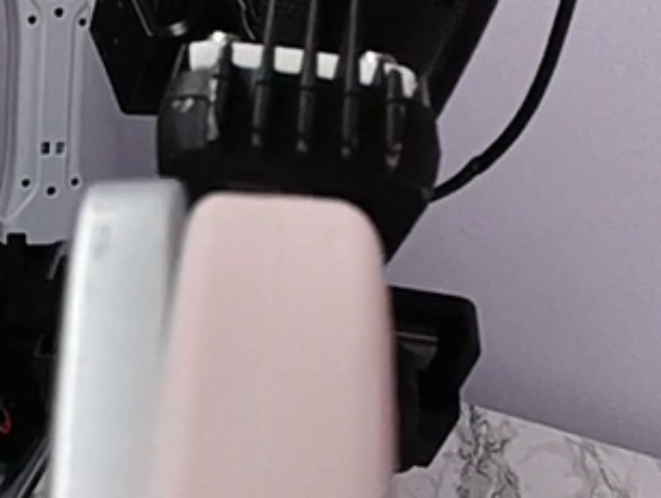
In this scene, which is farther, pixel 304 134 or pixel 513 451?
pixel 513 451

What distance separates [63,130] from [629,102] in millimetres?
506

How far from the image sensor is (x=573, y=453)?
71.8cm

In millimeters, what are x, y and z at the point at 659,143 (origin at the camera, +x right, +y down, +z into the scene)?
(324, -107, 679)

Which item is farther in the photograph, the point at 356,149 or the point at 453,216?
the point at 453,216

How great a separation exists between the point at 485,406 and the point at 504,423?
0.199 feet

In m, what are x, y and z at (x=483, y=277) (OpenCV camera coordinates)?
(0.154, 0.026, 0.738)

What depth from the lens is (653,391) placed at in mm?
779

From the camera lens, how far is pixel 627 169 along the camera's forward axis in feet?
2.264

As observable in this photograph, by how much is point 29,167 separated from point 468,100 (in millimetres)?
396

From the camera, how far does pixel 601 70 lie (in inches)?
25.84

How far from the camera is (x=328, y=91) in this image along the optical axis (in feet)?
0.289

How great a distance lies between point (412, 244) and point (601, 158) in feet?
0.674

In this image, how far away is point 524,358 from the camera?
0.770 meters

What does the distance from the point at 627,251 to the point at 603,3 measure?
24.4cm

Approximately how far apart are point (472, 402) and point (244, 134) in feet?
2.436

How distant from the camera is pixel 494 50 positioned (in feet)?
2.142

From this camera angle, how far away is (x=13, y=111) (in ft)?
1.460

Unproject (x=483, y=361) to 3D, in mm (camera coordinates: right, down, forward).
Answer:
(163, 115, 773)

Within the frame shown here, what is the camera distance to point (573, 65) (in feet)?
2.154
